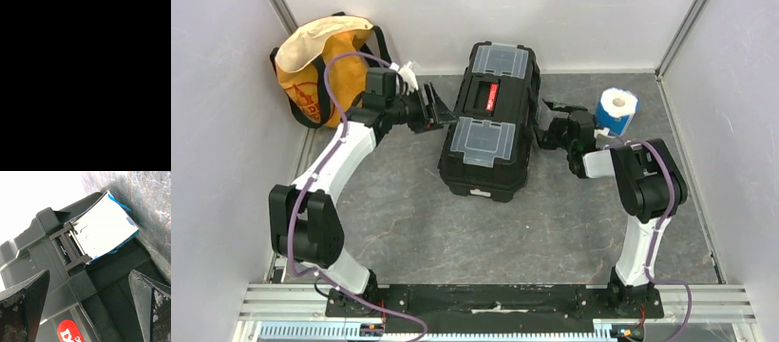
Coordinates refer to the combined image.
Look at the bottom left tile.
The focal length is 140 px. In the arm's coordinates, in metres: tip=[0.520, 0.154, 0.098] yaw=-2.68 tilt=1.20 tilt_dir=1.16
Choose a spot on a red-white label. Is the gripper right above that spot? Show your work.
Red-white label: pixel (71, 336)
Spot straight below the gripper: (156, 238)
Gap right in the picture ≈ 0.062 m (measured in the arm's xy plane; from this camera angle, the point appears left of the landing spot)
Gap up in the picture ≈ -0.031 m
Picture right, in the arm's axes = (cos(yaw), sin(yaw)) = (cos(-2.68), sin(-2.68)) = (-0.895, -0.445)
Picture up, in the arm's axes = (-sin(yaw), cos(yaw)) = (0.445, -0.895)
Move = gap right × picture right + gap up × picture up = 0.062 × (-0.895, -0.445) + (-0.031) × (0.445, -0.895) = (-0.069, 0.000) m
New position = tip + move = (0.520, 0.154) + (-0.069, 0.000) = (0.451, 0.154) m
Distance to move = √((-0.069)² + 0.000²) = 0.069 m
Lined up (within 0.02 m)? 0.069 ≥ 0.02, so no
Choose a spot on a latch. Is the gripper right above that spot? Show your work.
Latch: pixel (100, 231)
Spot straight below the gripper: (156, 238)
Gap right in the picture ≈ -0.038 m
Gap up in the picture ≈ -0.028 m (measured in the arm's xy plane; from this camera angle, the point appears above the landing spot)
Picture right, in the arm's axes = (cos(yaw), sin(yaw)) = (cos(-2.68), sin(-2.68)) = (-0.895, -0.445)
Picture up, in the arm's axes = (-sin(yaw), cos(yaw)) = (0.445, -0.895)
Move = gap right × picture right + gap up × picture up = -0.038 × (-0.895, -0.445) + (-0.028) × (0.445, -0.895) = (0.022, 0.042) m
New position = tip + move = (0.520, 0.154) + (0.022, 0.042) = (0.542, 0.196) m
Distance to move = √(0.022² + 0.042²) = 0.047 m
Lined up (within 0.02 m)? 0.047 ≥ 0.02, so no
